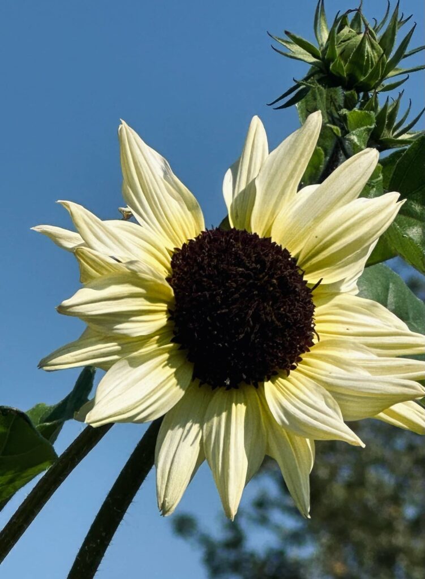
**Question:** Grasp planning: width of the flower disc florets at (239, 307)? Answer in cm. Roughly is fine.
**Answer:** about 5 centimeters

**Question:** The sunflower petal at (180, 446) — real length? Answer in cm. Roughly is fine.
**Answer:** about 4 centimeters

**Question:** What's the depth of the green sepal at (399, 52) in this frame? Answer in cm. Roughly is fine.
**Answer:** about 43 centimeters

